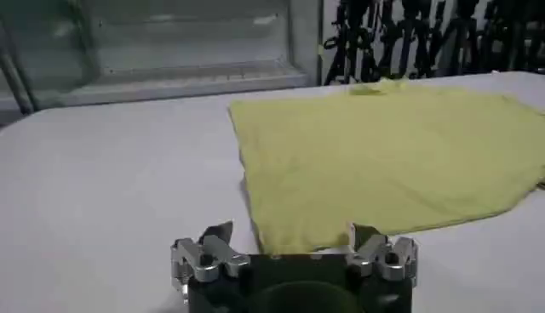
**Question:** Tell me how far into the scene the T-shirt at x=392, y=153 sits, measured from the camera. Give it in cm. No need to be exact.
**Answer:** 36 centimetres

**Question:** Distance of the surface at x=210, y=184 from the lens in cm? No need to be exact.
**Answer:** 31 centimetres

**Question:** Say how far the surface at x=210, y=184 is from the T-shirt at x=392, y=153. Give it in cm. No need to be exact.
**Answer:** 23 centimetres

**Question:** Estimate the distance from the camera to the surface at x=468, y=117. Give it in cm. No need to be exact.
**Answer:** 46 centimetres

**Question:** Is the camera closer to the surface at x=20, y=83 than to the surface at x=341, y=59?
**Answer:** yes

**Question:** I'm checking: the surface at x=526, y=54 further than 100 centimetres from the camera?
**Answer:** yes

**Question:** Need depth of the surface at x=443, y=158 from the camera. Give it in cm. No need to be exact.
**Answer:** 34 centimetres

